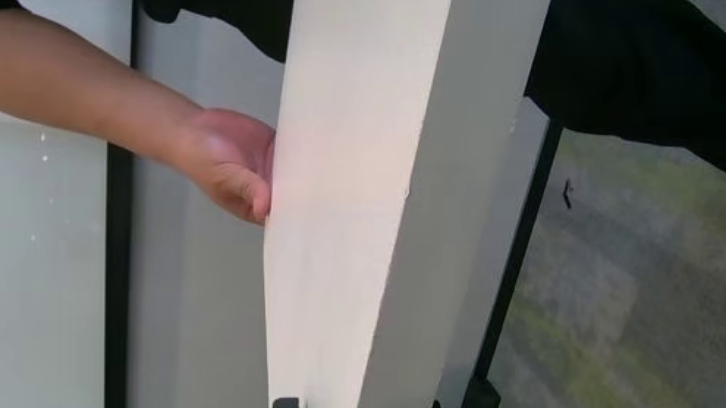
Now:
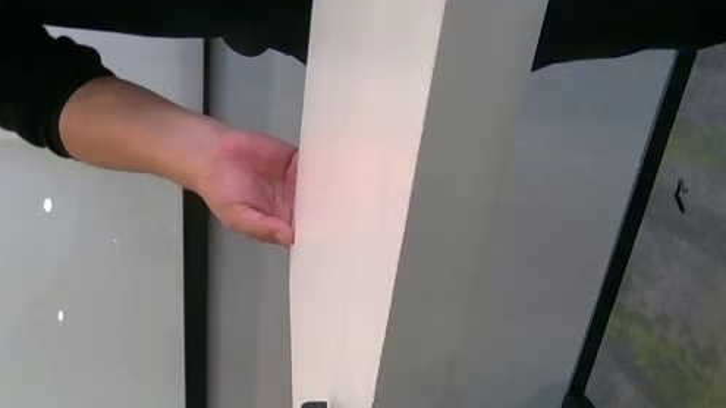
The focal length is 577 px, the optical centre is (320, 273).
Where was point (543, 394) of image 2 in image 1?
[450, 378]
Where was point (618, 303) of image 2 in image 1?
[516, 292]
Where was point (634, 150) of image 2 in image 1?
[529, 152]
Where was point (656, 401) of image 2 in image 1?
[546, 379]
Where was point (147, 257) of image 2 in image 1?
[67, 240]
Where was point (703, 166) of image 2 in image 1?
[585, 167]
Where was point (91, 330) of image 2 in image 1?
[6, 314]
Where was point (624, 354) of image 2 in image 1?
[520, 339]
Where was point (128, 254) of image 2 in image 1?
[47, 236]
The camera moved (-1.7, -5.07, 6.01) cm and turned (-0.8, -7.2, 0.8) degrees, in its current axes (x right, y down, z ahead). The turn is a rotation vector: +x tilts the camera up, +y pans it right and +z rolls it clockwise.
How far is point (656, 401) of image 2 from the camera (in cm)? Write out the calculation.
Match in image 1: (546, 379)
Lens distortion: small
With the camera's turn undone = (546, 379) rotated by (0.8, 7.2, -0.8) degrees = (635, 373)
Disparity in y = 373 - 401 = -28 px
Pixels from centre = 373 - 273 = 100 px
Depth = (focal length × move down - pixels from centre × move ahead) / disparity = (577 × (-5.07) - 100 × 6.01) / (-28) = (-2925.39 - 601) / (-28) = -3526.39 / (-28) = 125.9 cm
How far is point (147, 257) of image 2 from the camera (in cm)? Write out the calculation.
Match in image 1: (67, 240)
Lens distortion: small
With the camera's turn undone = (67, 240) rotated by (0.8, 7.2, -0.8) degrees = (149, 236)
Disparity in y = 236 - 257 = -21 px
Pixels from centre = 236 - 273 = -37 px
Depth = (focal length × move down - pixels from centre × move ahead) / disparity = (577 × (-5.07) - (-37) × 6.01) / (-21) = (-2925.39 - (-222.37)) / (-21) = -2703.02 / (-21) = 128.7 cm
